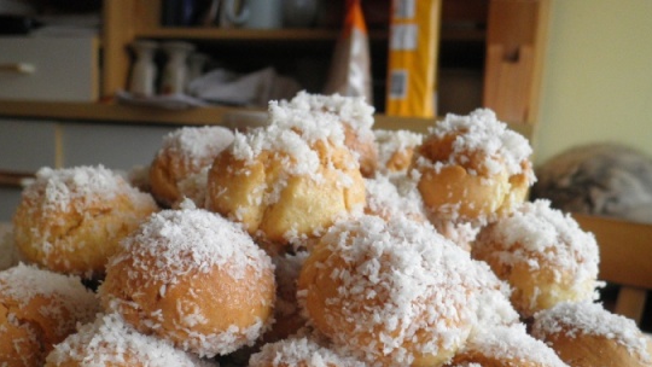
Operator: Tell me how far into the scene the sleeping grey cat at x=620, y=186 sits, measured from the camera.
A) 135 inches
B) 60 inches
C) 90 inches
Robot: B) 60 inches
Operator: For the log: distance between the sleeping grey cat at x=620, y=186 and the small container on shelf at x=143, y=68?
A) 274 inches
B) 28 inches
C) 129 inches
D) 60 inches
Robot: B) 28 inches
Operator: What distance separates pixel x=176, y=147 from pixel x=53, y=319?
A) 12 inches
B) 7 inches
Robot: B) 7 inches
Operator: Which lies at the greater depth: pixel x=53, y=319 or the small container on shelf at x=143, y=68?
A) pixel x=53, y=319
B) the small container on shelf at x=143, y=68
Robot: B) the small container on shelf at x=143, y=68
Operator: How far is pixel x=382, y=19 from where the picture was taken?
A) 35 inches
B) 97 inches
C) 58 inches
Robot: C) 58 inches
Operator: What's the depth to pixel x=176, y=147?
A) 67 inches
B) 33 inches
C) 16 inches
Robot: B) 33 inches
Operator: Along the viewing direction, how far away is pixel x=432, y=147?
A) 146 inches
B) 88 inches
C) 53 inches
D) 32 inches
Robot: D) 32 inches
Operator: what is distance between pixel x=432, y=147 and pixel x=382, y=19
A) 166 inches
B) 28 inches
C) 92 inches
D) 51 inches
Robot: B) 28 inches
